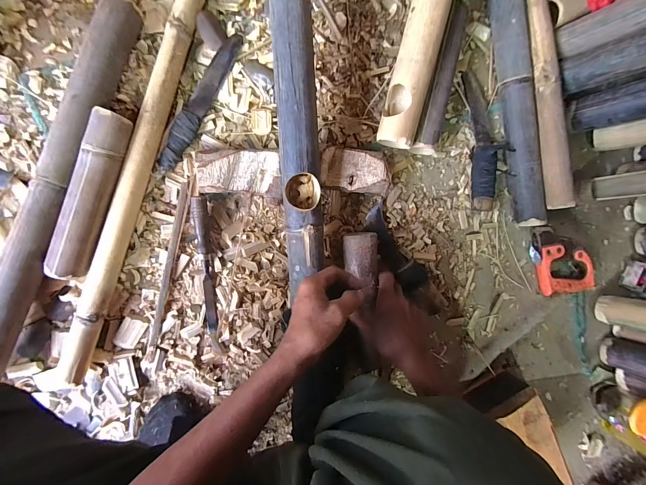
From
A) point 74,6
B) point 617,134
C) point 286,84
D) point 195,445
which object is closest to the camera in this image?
point 195,445

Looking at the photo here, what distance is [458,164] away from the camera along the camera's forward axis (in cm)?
61.2

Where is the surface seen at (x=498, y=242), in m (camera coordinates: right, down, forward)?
(0.364, -0.001, 0.630)

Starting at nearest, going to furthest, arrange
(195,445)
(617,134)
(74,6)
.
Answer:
(195,445) < (74,6) < (617,134)

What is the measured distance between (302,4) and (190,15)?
0.638ft

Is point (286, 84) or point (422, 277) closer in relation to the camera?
point (286, 84)

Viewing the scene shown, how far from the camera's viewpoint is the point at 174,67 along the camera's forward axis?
48.8cm

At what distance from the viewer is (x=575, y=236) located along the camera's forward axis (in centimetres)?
64.1

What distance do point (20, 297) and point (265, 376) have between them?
41.8 centimetres

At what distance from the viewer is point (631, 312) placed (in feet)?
2.000

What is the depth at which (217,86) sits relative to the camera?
0.522 m

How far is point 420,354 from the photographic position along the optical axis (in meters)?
0.441

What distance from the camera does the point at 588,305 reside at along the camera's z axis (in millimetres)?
667

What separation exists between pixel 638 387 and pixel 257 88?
977 millimetres

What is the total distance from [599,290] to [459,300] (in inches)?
13.03

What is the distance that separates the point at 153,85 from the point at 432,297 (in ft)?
1.957

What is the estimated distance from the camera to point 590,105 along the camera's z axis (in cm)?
57.5

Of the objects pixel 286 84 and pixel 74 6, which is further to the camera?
pixel 74 6

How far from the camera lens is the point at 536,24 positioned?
21.60 inches

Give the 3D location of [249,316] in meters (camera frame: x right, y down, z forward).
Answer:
(-0.136, 0.137, 0.562)

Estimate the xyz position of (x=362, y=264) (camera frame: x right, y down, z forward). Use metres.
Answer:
(0.069, 0.039, 0.532)

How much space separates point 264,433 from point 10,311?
0.460 metres
